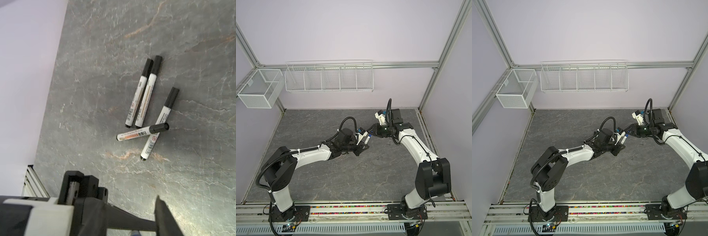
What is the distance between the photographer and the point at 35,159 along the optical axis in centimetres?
74.8

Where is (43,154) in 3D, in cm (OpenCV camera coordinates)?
(-28.8, 13.2, 69.3)

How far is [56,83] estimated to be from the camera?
0.672 metres

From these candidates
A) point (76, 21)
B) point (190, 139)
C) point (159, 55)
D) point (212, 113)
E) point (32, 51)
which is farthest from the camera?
point (32, 51)

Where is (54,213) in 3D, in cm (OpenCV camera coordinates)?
(-3.3, 4.7, 9.4)

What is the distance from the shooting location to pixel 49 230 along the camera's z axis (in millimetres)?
90

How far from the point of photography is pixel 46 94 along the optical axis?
744 millimetres

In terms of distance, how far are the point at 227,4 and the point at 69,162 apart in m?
0.515

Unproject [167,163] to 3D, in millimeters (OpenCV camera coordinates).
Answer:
(87, 72, 290)

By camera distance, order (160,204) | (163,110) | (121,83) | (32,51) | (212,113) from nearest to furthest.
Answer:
1. (160,204)
2. (212,113)
3. (163,110)
4. (121,83)
5. (32,51)

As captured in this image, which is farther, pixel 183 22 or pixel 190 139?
pixel 183 22

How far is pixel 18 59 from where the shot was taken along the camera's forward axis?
2.170 ft

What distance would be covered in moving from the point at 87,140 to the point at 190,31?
34.5cm

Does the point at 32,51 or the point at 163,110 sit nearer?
the point at 163,110

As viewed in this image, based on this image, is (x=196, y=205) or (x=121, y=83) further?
(x=121, y=83)

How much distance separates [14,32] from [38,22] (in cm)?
9.4

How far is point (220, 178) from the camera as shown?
228 millimetres

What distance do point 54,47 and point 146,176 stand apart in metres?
0.631

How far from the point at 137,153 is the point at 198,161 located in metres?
0.121

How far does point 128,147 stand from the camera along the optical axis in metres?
0.362

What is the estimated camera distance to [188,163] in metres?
0.263

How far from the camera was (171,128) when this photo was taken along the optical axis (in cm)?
29.0

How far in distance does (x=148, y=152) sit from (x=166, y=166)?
0.130 feet
